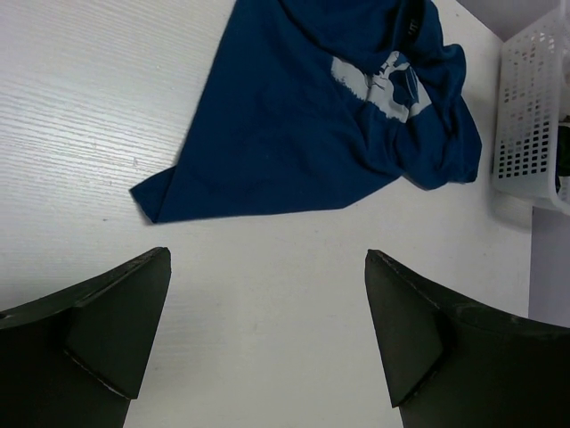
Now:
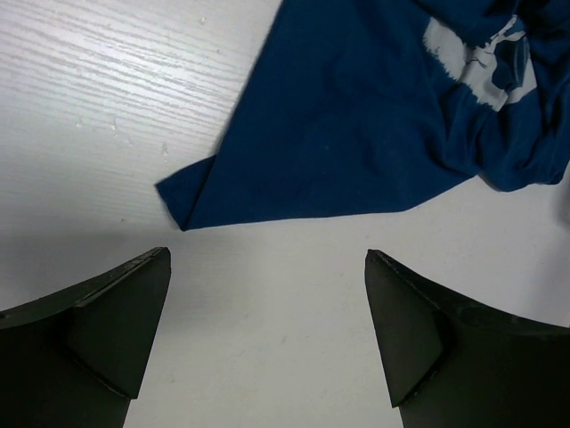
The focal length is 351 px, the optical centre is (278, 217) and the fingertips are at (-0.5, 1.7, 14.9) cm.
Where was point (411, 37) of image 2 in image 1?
[321, 71]
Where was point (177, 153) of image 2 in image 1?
[146, 165]
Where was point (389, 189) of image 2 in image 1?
[326, 189]
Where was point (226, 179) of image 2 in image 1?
[187, 181]
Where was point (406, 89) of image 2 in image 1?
[324, 109]
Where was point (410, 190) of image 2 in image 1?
[345, 190]
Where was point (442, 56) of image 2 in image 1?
[348, 83]
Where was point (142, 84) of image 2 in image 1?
[115, 113]
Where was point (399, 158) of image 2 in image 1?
[330, 163]
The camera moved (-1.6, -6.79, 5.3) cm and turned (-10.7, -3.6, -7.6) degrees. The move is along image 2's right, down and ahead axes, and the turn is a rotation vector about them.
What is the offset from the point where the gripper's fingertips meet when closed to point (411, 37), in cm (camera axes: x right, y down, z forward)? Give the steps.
In image 1: (321, 71)
Lens distortion: small
Corrected for the turn = (321, 71) rotated by (10.7, 3.6, 7.6) degrees = (375, -6)
Shift in y = -6 - 37 = -43 px
Pixels from centre = -6 - 217 = -223 px
Depth = (focal length * move down - pixels from centre * move ahead) / shift = (351 * (-6.79) - (-223) * 5.3) / (-43) = (-2383.29 - (-1181.9)) / (-43) = -1201.39 / (-43) = 27.9 cm
Right of the camera ~ 10.8 cm
Down from the camera ~ -14.5 cm
Offset = (right, down, depth) - fingertips = (10.8, -14.5, 27.9) - (-0.5, 1.7, 14.9) = (11.3, -16.2, 13.0) cm
Between the fingers? no
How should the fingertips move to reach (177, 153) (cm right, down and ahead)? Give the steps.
In image 1: (146, 165)
Lens distortion: small
Corrected for the turn = (146, 165) rotated by (10.7, 3.6, 7.6) degrees = (177, 81)
Shift in y = 81 - 153 = -72 px
Pixels from centre = 81 - 217 = -136 px
Depth = (focal length * move down - pixels from centre * move ahead) / shift = (351 * (-6.79) - (-136) * 5.3) / (-72) = (-2383.29 - (-720.8)) / (-72) = -1662.49 / (-72) = 23.1 cm
Right of the camera = (x - centre x) * depth / focal length = (177 - 278) * 23.1 / 351 = -6.6 cm
Down from the camera = (y - centre y) * depth / focal length = (153 - 217) * 23.1 / 351 = -4.2 cm
Offset = (right, down, depth) - fingertips = (-6.6, -4.2, 23.1) - (-0.5, 1.7, 14.9) = (-6.1, -5.9, 8.2) cm
Between the fingers? no
